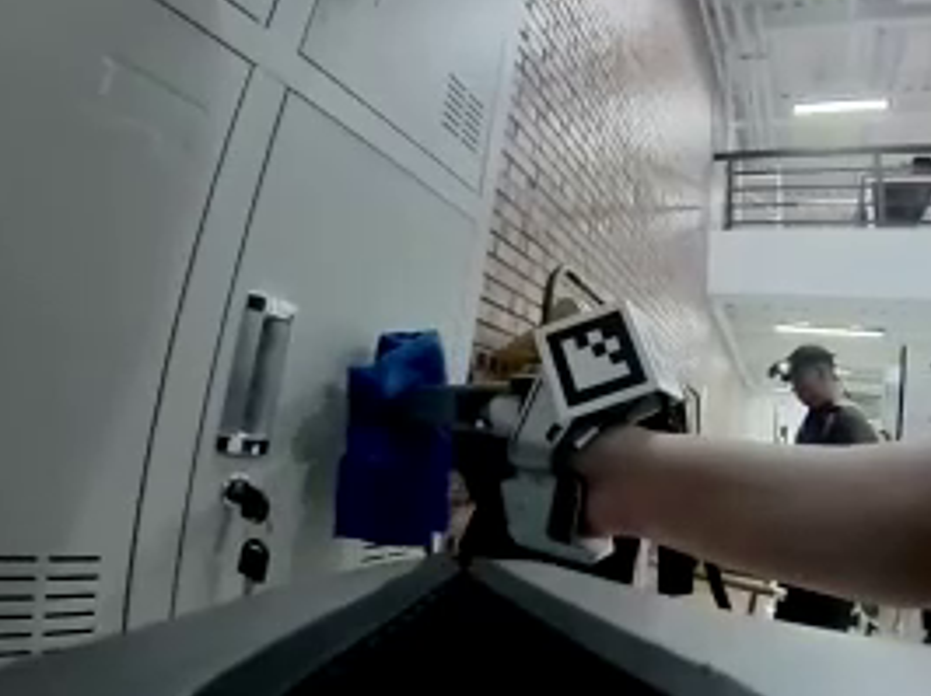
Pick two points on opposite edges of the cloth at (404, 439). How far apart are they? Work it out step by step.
Real size ≈ 7.9 cm
Endpoints: (343, 437), (448, 442)
Size in pixels = √((448 − 343)² + (442 − 437)²) = 105 px
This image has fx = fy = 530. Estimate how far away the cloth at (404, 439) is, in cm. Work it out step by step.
Distance from the camera = focal length × real size / size in pixels = 530 × 7.9 / 105 = 39.9 cm
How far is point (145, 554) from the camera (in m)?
0.270
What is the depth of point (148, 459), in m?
0.275
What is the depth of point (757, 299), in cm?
423.5
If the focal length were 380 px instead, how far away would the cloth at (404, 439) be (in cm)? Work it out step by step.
Distance from the camera = focal length × real size / size in pixels = 380 × 7.9 / 105 = 28.6 cm
